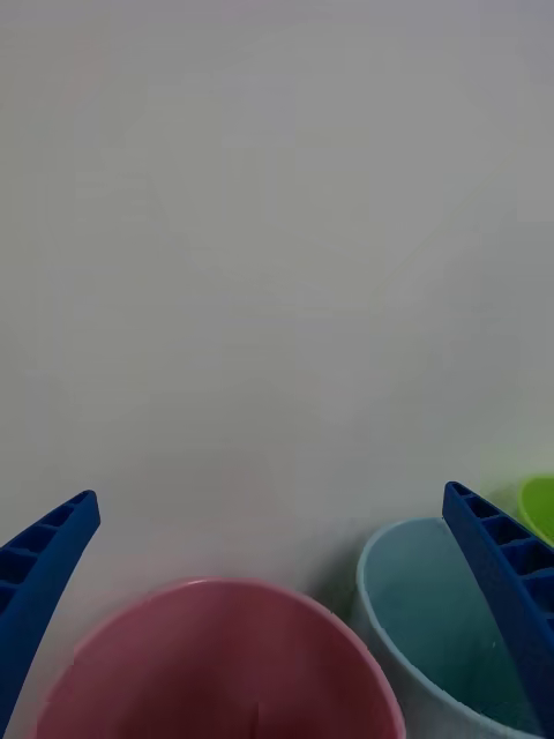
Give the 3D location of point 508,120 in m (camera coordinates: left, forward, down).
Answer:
(-0.146, 0.282, -0.158)

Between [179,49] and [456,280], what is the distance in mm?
208

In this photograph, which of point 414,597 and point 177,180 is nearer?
point 177,180

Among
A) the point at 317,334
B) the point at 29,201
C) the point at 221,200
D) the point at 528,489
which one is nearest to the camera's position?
the point at 29,201

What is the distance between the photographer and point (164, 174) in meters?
0.207

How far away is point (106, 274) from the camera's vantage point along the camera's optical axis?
0.671 ft

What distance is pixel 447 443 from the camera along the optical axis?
1.157ft

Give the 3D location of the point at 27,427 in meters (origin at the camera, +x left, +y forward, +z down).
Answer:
(0.116, 0.210, 0.026)

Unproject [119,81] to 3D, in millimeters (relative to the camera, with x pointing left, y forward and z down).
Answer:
(66, 190, -123)

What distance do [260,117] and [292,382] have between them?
140 millimetres

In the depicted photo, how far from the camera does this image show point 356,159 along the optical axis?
0.245 meters

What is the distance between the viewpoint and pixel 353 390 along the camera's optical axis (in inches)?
11.46

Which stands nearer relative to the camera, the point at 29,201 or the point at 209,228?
the point at 29,201

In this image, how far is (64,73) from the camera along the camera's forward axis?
0.594ft

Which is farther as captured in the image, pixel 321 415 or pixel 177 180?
pixel 321 415

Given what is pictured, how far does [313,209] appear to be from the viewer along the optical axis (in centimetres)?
24.0

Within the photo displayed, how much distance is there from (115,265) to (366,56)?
17.0 cm

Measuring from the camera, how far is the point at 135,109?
0.195 m

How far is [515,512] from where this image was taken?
402mm

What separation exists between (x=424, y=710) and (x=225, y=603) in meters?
0.120

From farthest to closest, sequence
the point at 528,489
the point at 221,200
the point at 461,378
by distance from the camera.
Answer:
1. the point at 528,489
2. the point at 461,378
3. the point at 221,200

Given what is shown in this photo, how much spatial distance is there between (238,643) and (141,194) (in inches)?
10.19

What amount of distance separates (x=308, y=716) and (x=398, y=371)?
213 millimetres
